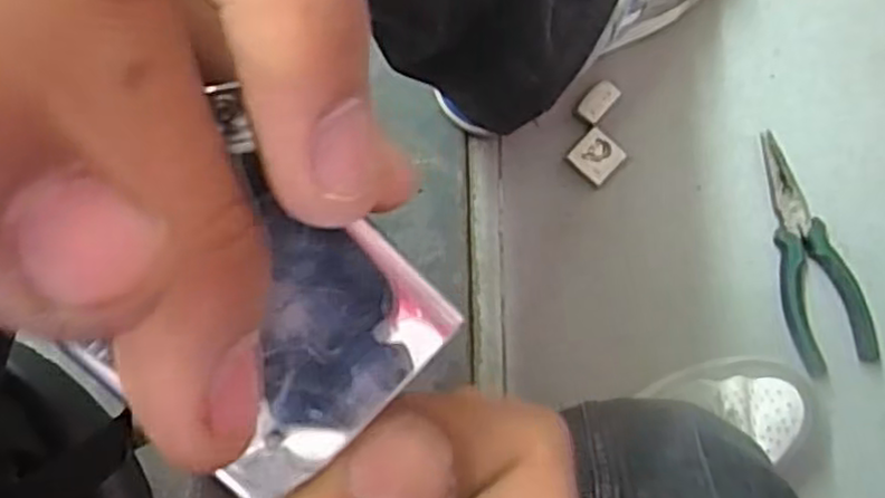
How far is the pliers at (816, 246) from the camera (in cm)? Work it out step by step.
Opposite edges: (765, 131), (876, 362)
Actual size across the line of sight ~ 20.3 cm
Apparent size = sqrt((876 - 765)**2 + (362 - 131)**2) = 256 px
Focal length ~ 780 px
Distance = focal length * actual size / apparent size = 780 * 20.3 / 256 = 61.9 cm
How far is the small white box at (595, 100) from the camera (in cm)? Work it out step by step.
Opposite edges: (613, 83), (582, 120)
Actual size across the line of sight ~ 4.0 cm
Apparent size = sqrt((613 - 582)**2 + (120 - 83)**2) = 48 px
Distance = focal length * actual size / apparent size = 780 * 4.0 / 48 = 65.0 cm
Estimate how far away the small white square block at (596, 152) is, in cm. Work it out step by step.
Opposite edges: (578, 140), (613, 172)
Actual size across the line of sight ~ 3.9 cm
Apparent size = sqrt((613 - 578)**2 + (172 - 140)**2) = 47 px
Distance = focal length * actual size / apparent size = 780 * 3.9 / 47 = 64.7 cm
